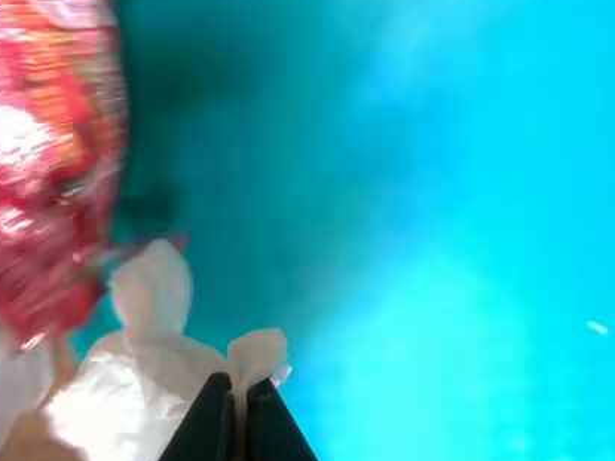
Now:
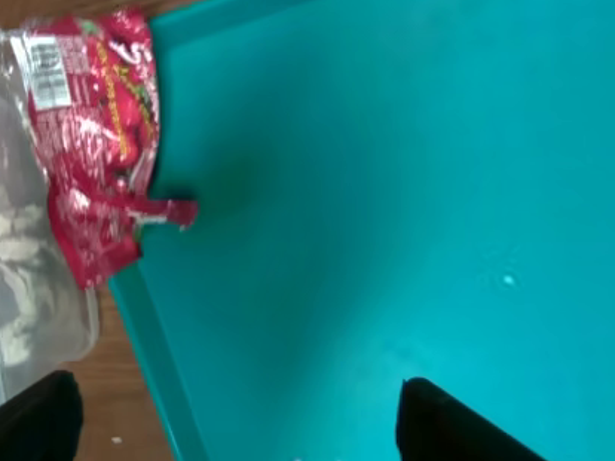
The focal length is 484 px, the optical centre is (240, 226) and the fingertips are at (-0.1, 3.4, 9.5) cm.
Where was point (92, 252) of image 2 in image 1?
[33, 300]
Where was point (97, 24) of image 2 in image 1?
out of view
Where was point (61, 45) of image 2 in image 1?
out of view
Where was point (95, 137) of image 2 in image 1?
[25, 138]
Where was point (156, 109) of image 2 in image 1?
[119, 87]
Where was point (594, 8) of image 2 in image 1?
out of view
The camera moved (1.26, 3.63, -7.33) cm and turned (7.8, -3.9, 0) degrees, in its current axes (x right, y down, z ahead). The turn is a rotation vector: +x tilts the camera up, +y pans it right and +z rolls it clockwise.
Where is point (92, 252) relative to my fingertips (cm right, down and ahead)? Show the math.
In image 1: (33, 300)
Lens distortion: small
With the camera's turn undone = (33, 300) rotated by (-7.8, 3.9, 0) degrees = (65, 366)
Parallax in y = 366 - 252 = 114 px
Pixels from centre = 366 - 226 = 140 px
Depth = (focal length * move down - pixels from centre * move ahead) / parallax = (484 * 3.63 - 140 * (-7.33)) / 114 = (1756.92 - (-1026.2)) / 114 = 2783.12 / 114 = 24.4 cm
Right of the camera = (x - centre x) * depth / focal length = (92 - 240) * 24.4 / 484 = -7.5 cm
Down from the camera = (y - centre y) * depth / focal length = (252 - 226) * 24.4 / 484 = 1.3 cm
From the fingertips = (right, down, depth) - fingertips = (-7.5, 1.3, 24.4) - (-0.1, 3.4, 9.5) = (-7.4, -2.1, 14.9) cm
Is that point where the fingertips would close? no
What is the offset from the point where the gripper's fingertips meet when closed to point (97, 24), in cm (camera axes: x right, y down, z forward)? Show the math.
In image 1: out of view, so can't triangulate
Depth ≈ 22.0 cm
Right of the camera = (x - centre x) * depth / focal length = (97 - 240) * 22.0 / 484 = -6.5 cm
Down from the camera = (y - centre y) * depth / focal length = (24 - 226) * 22.0 / 484 = -9.2 cm
From the fingertips = (right, down, depth) - fingertips = (-6.5, -9.2, 22.0) - (-0.1, 3.4, 9.5) = (-6.4, -12.6, 12.5) cm
Is that point where the fingertips would close? no
